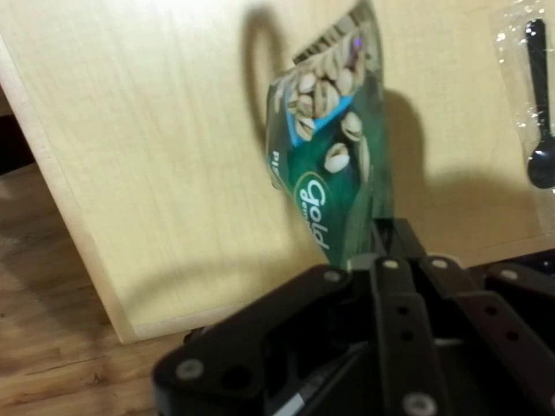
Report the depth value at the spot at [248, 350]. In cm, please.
9.3
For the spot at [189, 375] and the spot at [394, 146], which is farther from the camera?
spot at [394, 146]
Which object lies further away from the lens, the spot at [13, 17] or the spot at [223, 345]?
spot at [13, 17]
